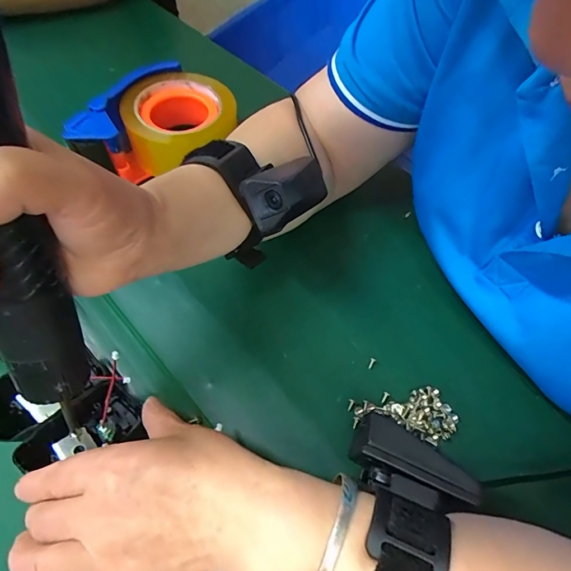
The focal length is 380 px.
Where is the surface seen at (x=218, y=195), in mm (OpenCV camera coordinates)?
(-40, -54, 228)

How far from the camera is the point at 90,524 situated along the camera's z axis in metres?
0.178

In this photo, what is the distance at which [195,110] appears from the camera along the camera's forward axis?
0.399 m

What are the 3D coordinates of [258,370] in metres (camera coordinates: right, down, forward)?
(-0.020, 0.064, 0.286)

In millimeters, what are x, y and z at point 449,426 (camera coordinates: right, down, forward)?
(113, 97, 263)

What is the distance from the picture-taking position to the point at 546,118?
0.589ft

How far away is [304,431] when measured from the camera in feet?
0.857

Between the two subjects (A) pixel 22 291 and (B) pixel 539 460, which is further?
(B) pixel 539 460

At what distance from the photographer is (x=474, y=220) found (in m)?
0.259

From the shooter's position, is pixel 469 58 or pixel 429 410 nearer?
pixel 469 58

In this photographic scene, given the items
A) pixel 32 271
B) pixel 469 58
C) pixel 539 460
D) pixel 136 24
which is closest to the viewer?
pixel 32 271

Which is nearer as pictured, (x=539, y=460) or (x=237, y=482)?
(x=237, y=482)

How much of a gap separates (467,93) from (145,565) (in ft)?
0.974

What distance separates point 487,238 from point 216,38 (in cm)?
82.2

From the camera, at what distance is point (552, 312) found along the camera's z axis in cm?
23.7

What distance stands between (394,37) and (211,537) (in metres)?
0.291

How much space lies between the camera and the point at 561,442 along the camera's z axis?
25.7cm

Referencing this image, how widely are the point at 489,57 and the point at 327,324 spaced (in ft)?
0.667

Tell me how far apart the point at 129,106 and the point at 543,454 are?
0.442 metres

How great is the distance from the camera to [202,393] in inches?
11.01

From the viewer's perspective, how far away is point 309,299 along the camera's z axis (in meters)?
0.324

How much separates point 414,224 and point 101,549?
331 millimetres

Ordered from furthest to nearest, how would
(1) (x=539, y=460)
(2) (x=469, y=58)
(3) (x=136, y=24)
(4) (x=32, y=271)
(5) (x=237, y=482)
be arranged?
1. (3) (x=136, y=24)
2. (1) (x=539, y=460)
3. (2) (x=469, y=58)
4. (5) (x=237, y=482)
5. (4) (x=32, y=271)
